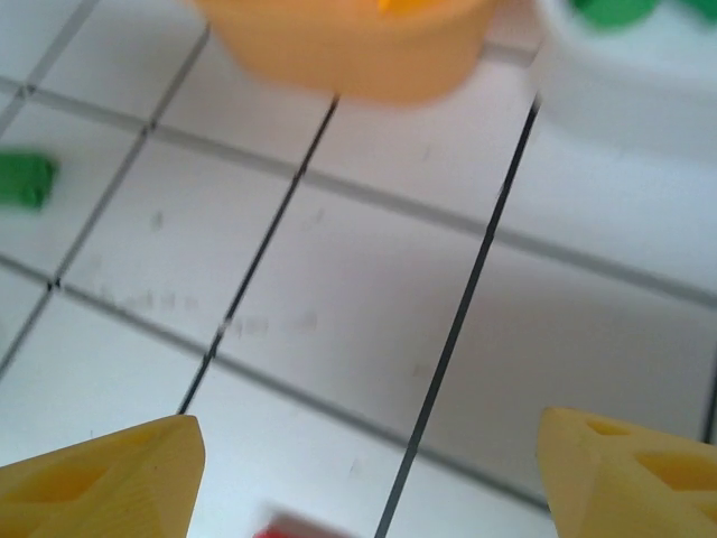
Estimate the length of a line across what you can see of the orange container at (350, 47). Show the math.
Actual size ≈ 12.3 cm
Opposite edges: (231, 51), (478, 51)
Size in the image = 478 − 231 = 247 px
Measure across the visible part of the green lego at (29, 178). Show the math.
Actual size ≈ 3.1 cm
Opposite edges: (29, 151), (29, 207)
Size in the image = 207 − 151 = 56 px
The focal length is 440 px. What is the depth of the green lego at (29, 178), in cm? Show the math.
Distance from the camera = focal length × actual size / size in the image = 440 × 3.1 / 56 = 24.4 cm
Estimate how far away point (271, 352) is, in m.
0.200
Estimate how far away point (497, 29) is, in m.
0.235
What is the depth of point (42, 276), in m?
0.233
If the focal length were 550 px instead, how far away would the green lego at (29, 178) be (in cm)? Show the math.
Distance from the camera = focal length × actual size / size in the image = 550 × 3.1 / 56 = 30.4 cm
